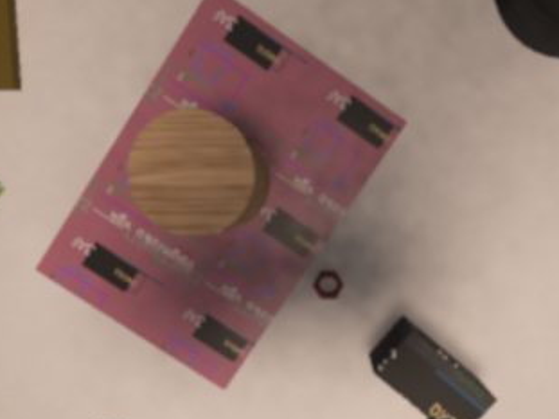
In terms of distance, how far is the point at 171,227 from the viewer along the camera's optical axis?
0.214 metres

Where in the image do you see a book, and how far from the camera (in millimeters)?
(257,259), 268 millimeters

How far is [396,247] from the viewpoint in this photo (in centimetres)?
27.0

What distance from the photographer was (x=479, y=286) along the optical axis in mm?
265

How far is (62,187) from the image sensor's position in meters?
0.291

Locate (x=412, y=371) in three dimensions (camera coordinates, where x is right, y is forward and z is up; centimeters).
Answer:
(7.3, 23.7, -8.9)

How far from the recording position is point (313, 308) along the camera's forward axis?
276 mm

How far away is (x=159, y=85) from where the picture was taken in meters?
0.273

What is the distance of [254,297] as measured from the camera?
268 millimetres

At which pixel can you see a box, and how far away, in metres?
(430, 376), 0.235 metres

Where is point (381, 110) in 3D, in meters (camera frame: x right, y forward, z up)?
(0.058, 0.259, 0.056)

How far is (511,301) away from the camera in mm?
263

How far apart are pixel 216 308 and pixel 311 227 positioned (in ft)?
0.242

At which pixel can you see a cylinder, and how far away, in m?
[196, 173], 0.213 m

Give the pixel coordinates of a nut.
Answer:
(328, 294)
